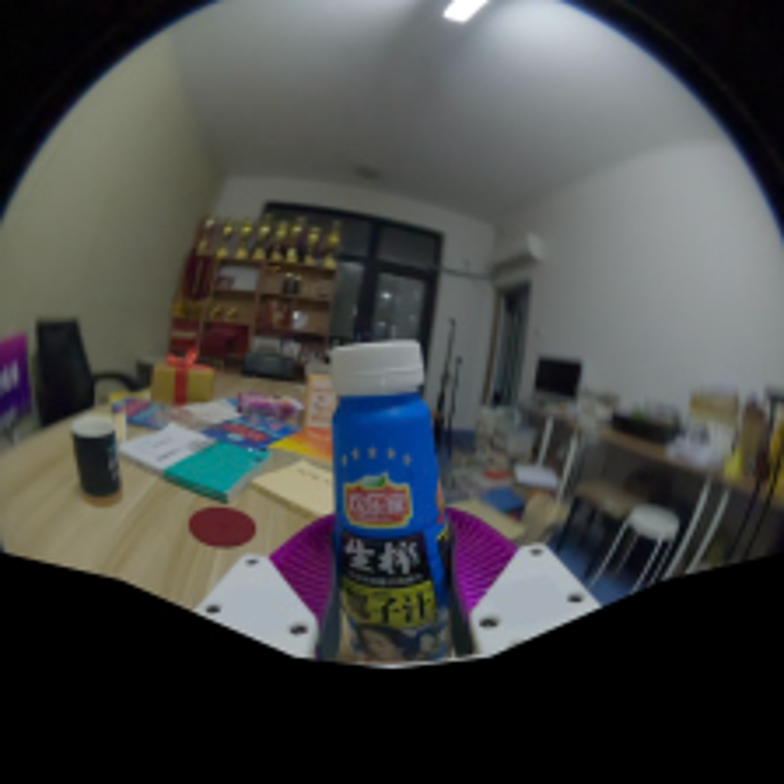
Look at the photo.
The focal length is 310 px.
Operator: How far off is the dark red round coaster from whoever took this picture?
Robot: 30.4 centimeters from the camera.
